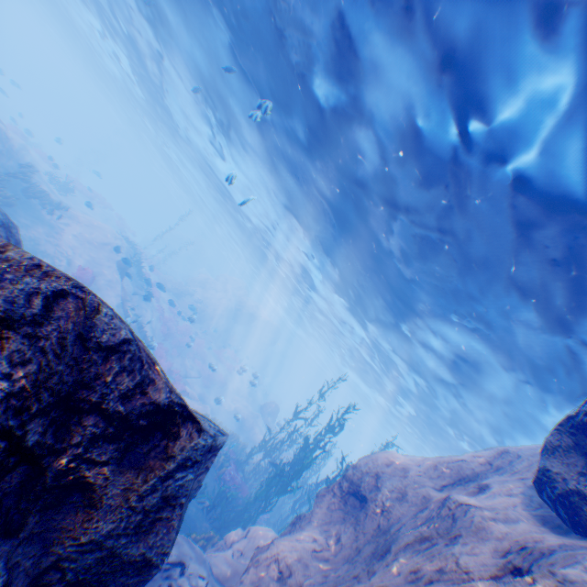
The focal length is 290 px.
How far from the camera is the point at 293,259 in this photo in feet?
80.6

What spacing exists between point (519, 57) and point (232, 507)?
15.2m

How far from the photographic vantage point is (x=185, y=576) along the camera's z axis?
19.1 feet

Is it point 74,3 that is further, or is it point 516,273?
point 74,3

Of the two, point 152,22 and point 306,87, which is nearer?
point 306,87

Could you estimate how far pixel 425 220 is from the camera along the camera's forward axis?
9.26 m

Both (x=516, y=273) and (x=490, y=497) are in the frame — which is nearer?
(x=490, y=497)

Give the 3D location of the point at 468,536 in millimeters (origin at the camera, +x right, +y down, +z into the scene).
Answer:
(2735, 3797, 4594)

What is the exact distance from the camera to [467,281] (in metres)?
9.57

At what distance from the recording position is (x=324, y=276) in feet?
69.6

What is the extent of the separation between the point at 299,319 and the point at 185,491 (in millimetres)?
42653

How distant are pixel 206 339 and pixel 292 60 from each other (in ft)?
92.6

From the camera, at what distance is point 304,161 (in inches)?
499

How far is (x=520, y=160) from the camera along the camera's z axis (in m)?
5.94

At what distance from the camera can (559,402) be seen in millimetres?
9938

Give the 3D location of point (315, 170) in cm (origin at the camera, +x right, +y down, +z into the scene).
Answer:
(95, -521, 1241)

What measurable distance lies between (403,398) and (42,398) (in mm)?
28769

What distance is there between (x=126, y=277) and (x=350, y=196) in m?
17.9

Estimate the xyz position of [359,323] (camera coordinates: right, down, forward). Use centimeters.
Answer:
(493, 224, 2208)

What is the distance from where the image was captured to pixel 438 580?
3.94 metres

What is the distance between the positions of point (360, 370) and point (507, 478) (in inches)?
1102

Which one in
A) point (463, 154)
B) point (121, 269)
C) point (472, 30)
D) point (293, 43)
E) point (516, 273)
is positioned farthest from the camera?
point (121, 269)

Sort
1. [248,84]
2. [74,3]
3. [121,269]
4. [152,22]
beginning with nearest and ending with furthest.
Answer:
[248,84] → [152,22] → [121,269] → [74,3]
